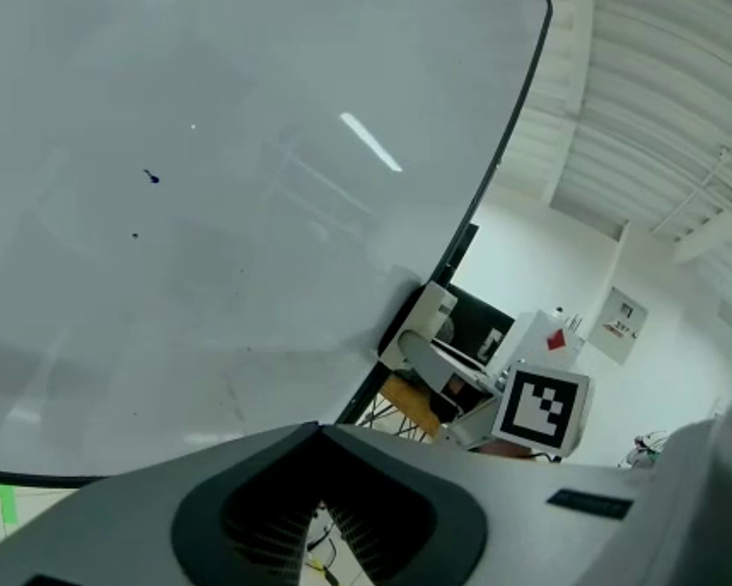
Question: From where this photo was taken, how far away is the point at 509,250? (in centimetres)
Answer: About 286.9 centimetres.

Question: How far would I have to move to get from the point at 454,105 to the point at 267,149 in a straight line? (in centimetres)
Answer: About 20.0 centimetres.

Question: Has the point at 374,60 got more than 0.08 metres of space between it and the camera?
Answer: Yes.

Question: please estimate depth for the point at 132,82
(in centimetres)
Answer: About 6.2 centimetres.

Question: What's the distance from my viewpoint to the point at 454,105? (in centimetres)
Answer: About 21.8 centimetres.

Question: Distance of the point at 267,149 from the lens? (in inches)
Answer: About 4.9 inches.

